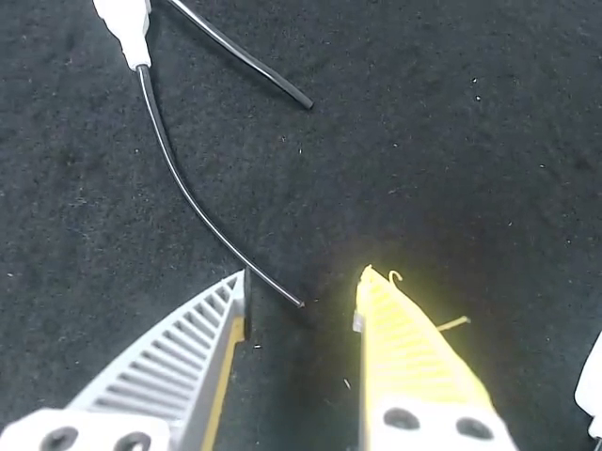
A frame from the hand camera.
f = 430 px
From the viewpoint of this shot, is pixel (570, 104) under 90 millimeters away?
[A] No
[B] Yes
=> A
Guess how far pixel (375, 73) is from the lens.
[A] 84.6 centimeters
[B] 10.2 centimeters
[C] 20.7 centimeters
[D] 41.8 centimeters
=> C
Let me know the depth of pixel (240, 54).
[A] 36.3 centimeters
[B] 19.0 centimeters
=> B
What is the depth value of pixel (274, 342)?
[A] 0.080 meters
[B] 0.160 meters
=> B
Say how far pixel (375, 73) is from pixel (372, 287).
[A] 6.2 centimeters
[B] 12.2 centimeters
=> B
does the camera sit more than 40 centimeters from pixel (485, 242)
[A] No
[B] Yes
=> A
